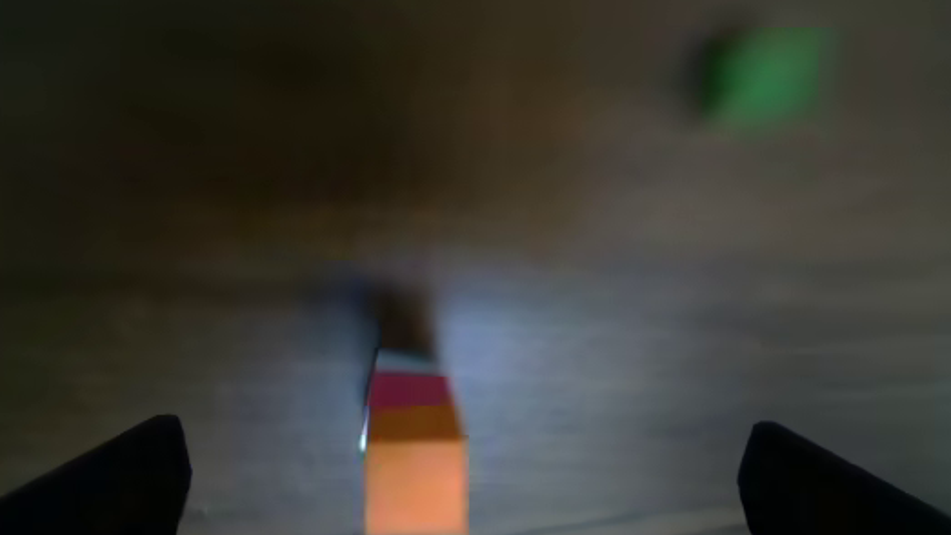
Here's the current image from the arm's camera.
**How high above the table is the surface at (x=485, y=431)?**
Its height is 0.000 m.

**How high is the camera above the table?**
The camera is at 0.223 m.

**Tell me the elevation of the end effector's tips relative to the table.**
The tips are 0.131 m up.

